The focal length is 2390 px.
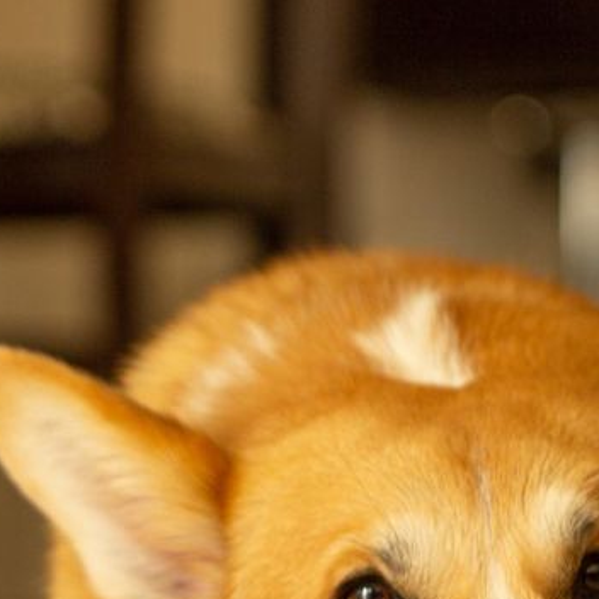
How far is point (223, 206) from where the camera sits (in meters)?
3.81

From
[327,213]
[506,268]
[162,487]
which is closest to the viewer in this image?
[162,487]

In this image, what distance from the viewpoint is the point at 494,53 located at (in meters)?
5.13

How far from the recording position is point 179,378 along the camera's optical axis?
206cm

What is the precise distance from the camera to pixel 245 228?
13.9 feet

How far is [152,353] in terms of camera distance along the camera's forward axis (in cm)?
218

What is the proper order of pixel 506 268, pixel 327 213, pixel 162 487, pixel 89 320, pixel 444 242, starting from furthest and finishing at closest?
pixel 444 242 → pixel 89 320 → pixel 327 213 → pixel 506 268 → pixel 162 487

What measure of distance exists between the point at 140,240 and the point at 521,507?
1839 millimetres

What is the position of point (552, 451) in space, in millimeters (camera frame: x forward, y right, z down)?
(1690, 179, 108)

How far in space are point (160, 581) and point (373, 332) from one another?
10.6 inches

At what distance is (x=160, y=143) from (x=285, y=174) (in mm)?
408

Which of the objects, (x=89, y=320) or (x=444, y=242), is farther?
(x=444, y=242)

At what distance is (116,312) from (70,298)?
6.11 ft

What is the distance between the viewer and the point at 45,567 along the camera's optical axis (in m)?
2.24

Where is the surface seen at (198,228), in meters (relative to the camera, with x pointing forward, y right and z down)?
(5.19, -0.22, -0.15)

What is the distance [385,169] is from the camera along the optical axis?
5.69 meters

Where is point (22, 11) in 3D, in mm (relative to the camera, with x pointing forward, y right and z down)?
(5417, -618, -645)

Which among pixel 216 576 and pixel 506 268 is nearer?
pixel 216 576

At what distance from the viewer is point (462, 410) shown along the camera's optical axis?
174cm

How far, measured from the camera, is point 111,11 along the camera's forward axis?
3.47m

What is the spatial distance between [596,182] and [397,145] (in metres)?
0.55

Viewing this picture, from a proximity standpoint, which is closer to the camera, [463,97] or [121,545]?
[121,545]

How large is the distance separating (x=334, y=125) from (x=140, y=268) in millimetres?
659
